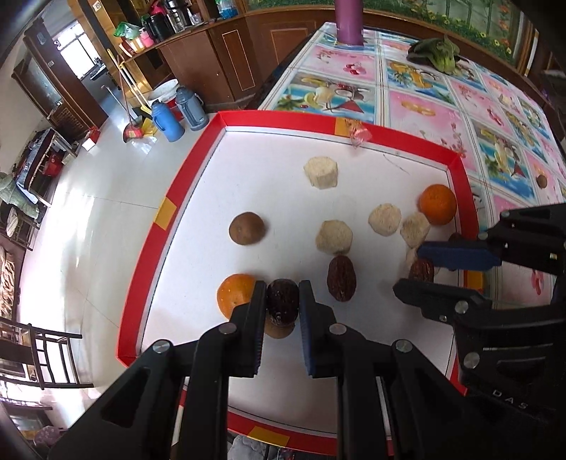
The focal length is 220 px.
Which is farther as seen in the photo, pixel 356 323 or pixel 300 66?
pixel 300 66

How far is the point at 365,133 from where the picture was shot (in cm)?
17.2

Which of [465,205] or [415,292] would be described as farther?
[465,205]

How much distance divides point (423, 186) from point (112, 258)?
157.4 centimetres

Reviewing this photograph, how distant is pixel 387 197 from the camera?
170 mm

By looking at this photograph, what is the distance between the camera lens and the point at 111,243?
45.56 inches

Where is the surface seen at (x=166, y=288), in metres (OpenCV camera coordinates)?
(-0.100, 0.048, 0.166)

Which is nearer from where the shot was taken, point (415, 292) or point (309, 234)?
point (415, 292)

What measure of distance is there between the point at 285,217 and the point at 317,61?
316 mm

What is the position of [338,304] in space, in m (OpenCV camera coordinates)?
(0.040, 0.050, 0.142)

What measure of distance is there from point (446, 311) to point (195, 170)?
0.23 meters

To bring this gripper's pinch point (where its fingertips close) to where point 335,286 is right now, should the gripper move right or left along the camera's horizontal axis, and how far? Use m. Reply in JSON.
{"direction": "right", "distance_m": 0.035}

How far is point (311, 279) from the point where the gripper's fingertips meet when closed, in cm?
3.1

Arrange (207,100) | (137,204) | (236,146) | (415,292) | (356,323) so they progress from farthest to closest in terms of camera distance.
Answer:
(207,100)
(137,204)
(236,146)
(356,323)
(415,292)

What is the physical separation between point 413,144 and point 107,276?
1.59 m

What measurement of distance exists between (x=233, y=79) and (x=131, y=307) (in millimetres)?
1535

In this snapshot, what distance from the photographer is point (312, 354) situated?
0.07 m

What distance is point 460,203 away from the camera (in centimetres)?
15.0

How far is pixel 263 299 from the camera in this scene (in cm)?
10.3

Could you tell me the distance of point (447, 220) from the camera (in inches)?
5.40

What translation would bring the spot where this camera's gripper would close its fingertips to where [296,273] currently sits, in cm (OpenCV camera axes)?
(1.2, -0.6, 2.5)

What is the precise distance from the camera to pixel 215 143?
0.707 ft

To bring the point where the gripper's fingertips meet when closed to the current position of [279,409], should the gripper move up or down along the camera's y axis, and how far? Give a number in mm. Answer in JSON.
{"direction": "down", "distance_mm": 90}

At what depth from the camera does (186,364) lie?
0.206ft

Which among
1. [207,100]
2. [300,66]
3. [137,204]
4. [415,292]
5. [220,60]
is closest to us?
[415,292]

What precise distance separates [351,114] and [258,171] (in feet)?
0.48

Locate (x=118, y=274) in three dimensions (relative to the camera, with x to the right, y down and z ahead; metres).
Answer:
(-1.005, 0.256, 1.058)
